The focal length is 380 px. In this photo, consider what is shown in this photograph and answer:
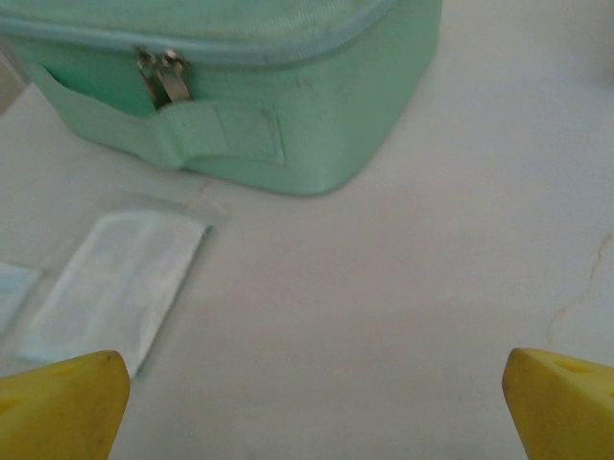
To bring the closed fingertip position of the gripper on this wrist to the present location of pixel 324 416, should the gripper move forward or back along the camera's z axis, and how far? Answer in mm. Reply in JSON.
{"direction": "forward", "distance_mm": 45}

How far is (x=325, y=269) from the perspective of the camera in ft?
0.587

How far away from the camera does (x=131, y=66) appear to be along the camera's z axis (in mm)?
178

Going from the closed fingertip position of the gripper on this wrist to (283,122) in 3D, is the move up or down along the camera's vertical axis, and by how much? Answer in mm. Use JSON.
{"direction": "up", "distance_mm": 84}

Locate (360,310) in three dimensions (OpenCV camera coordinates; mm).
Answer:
(23, 35, 163)

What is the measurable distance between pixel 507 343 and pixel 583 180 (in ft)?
0.344

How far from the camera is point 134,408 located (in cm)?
14.9

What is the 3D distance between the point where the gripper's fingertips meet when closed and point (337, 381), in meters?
0.058

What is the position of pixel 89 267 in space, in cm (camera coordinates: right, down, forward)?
(-11.0, 1.9, 19.0)

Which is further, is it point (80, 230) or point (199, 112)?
point (80, 230)

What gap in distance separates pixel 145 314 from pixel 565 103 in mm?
268

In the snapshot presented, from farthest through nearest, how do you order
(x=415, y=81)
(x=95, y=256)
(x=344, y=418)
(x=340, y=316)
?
1. (x=415, y=81)
2. (x=95, y=256)
3. (x=340, y=316)
4. (x=344, y=418)

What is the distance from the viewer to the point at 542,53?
0.270 m

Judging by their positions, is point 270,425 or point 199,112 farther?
point 199,112

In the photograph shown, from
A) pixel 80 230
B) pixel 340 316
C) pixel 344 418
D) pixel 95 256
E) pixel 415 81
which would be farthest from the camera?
pixel 415 81

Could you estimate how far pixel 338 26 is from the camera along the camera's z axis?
0.485 feet

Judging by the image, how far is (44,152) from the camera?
0.909 ft

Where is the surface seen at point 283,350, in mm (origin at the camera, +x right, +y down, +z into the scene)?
(-10, 50, 157)

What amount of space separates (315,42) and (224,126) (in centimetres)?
6.2

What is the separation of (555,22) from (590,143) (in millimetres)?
151

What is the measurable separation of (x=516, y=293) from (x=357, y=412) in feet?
0.273

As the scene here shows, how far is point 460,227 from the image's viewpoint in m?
0.184

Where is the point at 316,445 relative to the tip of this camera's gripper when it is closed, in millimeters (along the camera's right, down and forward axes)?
(2, 42, 39)

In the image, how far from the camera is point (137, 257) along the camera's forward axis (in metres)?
0.189

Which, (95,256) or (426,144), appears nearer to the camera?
(95,256)

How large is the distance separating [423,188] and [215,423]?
150 millimetres

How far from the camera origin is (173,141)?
0.193 meters
